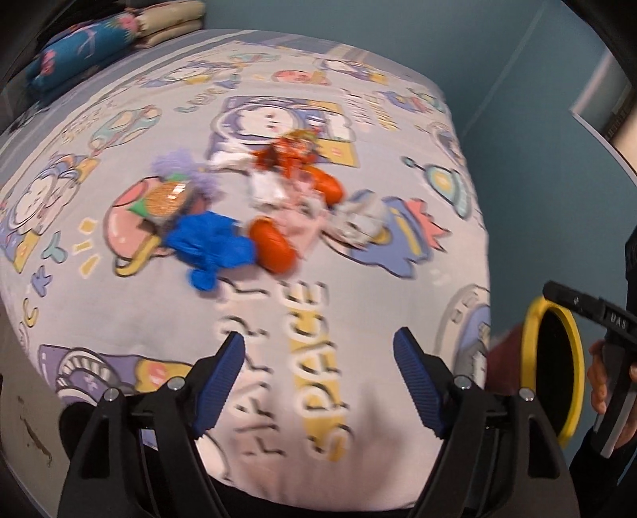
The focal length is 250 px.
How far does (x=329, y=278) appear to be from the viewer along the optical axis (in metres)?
0.265

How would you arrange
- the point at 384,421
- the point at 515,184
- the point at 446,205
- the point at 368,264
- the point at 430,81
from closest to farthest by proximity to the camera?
the point at 384,421 → the point at 368,264 → the point at 446,205 → the point at 515,184 → the point at 430,81

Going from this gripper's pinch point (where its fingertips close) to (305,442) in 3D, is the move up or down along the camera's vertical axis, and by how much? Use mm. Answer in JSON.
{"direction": "down", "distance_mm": 118}

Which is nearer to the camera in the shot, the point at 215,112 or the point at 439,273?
the point at 439,273

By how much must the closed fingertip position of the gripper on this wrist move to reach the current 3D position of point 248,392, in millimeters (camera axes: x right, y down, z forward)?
(-61, 71, 58)

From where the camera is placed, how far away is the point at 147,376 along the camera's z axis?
17.0 centimetres

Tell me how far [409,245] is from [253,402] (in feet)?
0.875

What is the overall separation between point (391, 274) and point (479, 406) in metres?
0.234

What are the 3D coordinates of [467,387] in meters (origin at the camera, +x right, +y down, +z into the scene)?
(0.052, 0.041, 0.068)

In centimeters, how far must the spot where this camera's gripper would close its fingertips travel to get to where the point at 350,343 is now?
11.5

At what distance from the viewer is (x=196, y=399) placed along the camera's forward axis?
0.218ft

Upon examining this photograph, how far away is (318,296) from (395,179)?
0.839ft

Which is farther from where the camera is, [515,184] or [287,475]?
[515,184]

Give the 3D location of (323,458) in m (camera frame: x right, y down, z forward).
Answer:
(0.005, 0.171, 0.175)

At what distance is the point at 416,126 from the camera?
0.513 m

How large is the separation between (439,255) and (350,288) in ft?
0.508

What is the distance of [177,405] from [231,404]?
0.141 meters

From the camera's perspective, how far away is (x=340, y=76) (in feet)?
1.930

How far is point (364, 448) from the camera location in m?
0.186

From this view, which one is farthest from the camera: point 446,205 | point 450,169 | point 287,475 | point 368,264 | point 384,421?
point 450,169

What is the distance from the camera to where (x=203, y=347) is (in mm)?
199

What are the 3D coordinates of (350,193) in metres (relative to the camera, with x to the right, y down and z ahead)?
(0.046, -0.111, 0.340)

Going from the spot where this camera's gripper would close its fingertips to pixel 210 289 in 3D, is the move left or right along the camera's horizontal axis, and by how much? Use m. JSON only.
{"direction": "left", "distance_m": 0.100}

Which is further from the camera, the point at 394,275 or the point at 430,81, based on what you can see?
the point at 430,81

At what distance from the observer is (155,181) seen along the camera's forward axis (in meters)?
0.279

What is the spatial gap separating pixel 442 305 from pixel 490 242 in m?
0.771

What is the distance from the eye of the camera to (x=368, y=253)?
29.4cm
